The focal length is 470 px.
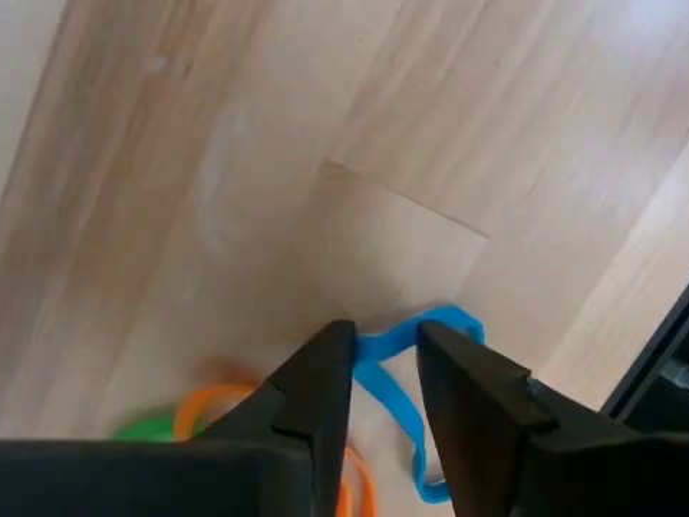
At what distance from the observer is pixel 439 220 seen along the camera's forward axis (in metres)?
0.09

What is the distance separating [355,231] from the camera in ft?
0.28

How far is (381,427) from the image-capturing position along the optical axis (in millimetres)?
111

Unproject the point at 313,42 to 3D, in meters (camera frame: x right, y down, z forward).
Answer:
(-0.005, -0.033, 0.070)

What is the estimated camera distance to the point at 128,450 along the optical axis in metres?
0.03

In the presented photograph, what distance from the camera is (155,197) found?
71 millimetres

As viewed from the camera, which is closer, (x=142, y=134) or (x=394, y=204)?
(x=142, y=134)

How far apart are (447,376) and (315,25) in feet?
0.20

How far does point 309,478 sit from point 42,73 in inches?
2.47

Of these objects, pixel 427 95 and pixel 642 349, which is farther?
pixel 642 349

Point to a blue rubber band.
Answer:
(406, 387)

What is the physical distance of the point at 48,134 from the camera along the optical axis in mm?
62

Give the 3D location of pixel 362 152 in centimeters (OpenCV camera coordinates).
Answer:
(0.3, -1.8, 8.1)

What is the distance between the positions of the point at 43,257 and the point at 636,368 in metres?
0.16

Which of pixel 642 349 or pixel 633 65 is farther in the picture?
pixel 642 349

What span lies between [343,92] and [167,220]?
35 millimetres

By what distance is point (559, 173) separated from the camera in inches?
3.91

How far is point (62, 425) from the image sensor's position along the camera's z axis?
3.18 inches
